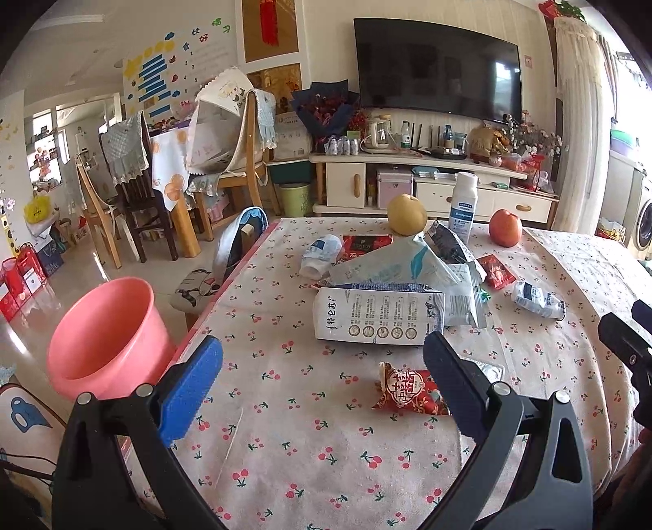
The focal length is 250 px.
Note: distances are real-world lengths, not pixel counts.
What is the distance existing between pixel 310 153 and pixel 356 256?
53.61 inches

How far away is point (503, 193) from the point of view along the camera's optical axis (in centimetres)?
126.5

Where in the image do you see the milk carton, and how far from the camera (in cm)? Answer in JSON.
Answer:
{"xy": [377, 316], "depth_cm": 24.4}

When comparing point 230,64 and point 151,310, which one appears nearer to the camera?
point 151,310

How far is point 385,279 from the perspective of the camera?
0.970 ft

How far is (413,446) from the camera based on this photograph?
6.32 inches

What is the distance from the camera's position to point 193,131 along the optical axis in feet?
3.483

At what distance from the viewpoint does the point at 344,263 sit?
0.331 metres

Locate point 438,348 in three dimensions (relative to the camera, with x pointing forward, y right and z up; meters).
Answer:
(0.094, 0.050, -0.035)

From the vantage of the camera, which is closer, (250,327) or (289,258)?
(250,327)

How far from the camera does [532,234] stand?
454 millimetres

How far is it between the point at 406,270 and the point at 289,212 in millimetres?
1523

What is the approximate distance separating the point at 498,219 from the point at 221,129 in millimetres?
1442

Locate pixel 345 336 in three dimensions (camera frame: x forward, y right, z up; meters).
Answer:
(0.244, 0.024, -0.070)

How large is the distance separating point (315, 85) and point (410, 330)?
1746mm

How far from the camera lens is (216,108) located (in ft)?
3.696

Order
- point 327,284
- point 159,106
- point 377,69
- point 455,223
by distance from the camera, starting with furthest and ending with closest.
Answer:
point 159,106 → point 377,69 → point 455,223 → point 327,284

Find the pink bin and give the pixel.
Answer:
(104, 338)

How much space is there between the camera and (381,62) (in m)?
1.199

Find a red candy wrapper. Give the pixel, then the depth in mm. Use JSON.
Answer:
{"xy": [408, 394], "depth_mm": 186}
